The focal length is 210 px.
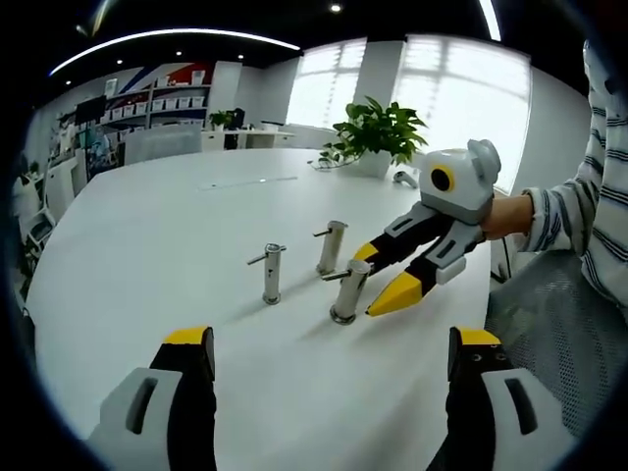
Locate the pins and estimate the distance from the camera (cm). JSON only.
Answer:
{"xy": [347, 290], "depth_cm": 17.3}

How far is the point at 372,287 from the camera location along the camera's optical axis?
9.67 inches

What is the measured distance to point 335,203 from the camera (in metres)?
0.472

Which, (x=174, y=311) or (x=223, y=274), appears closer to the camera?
(x=174, y=311)

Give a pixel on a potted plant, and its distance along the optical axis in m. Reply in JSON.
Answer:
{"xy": [379, 127], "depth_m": 0.711}

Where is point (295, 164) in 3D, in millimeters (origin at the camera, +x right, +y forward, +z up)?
(-125, 793, 305)

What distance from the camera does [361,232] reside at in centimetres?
37.2

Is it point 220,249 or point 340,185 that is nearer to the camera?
point 220,249

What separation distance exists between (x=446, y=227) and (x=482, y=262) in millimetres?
286

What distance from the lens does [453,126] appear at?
178.0cm

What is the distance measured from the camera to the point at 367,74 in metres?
2.217

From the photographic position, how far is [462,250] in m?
0.157

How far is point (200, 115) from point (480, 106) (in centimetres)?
507.8

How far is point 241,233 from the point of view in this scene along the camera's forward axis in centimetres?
29.4

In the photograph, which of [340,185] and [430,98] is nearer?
[340,185]

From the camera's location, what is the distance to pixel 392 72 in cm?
198.5

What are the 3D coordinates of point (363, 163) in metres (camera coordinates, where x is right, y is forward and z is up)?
(0.155, 0.831, 0.325)

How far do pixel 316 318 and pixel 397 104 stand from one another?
920mm

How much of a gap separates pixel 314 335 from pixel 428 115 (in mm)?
2656
